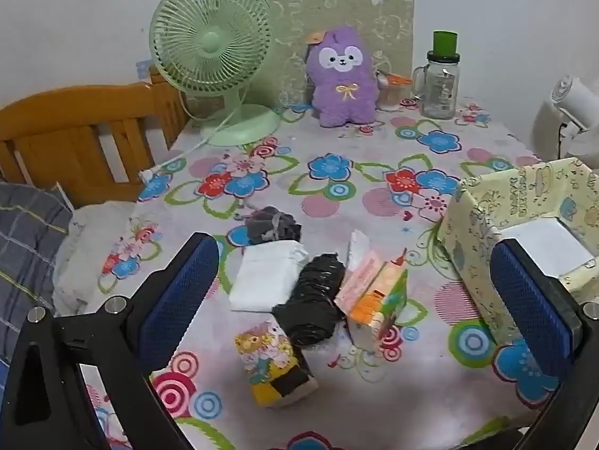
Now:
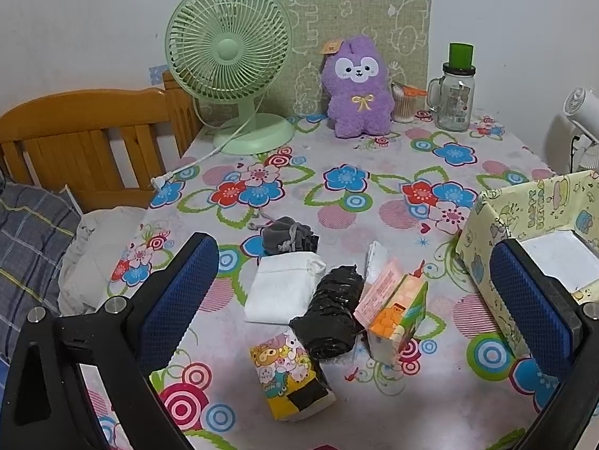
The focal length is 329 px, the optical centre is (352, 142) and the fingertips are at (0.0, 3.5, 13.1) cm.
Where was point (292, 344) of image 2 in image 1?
[274, 331]
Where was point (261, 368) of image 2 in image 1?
[245, 355]
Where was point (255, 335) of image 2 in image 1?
[241, 324]
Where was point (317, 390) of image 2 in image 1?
[299, 376]
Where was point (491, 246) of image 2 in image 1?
[472, 235]
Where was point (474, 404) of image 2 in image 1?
[457, 392]
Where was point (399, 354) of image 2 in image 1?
[380, 341]
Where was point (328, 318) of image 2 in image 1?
[309, 304]
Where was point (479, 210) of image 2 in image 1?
[459, 198]
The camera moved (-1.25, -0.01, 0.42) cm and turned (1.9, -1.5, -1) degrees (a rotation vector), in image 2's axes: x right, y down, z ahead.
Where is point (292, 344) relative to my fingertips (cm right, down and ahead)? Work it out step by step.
Same point in image 1: (274, 331)
Lens distortion: too large to triangulate
Depth ≈ 23.5 cm
Right of the camera ≈ -5.1 cm
Down from the camera ≈ 16.9 cm
Offset = (right, down, depth) - fingertips = (-5.1, 16.9, 23.5) - (0.0, 3.5, 13.1) = (-5.1, 13.4, 10.4) cm
Would closing now pinch that exact spot? no
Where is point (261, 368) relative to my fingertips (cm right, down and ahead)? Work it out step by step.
Same point in image 1: (245, 355)
Lens distortion: too large to triangulate
Depth ≈ 21.9 cm
Right of the camera ≈ -7.6 cm
Down from the camera ≈ 18.9 cm
Offset = (right, down, depth) - fingertips = (-7.6, 18.9, 21.9) - (0.0, 3.5, 13.1) = (-7.6, 15.4, 8.8) cm
Would closing now pinch that exact spot? no
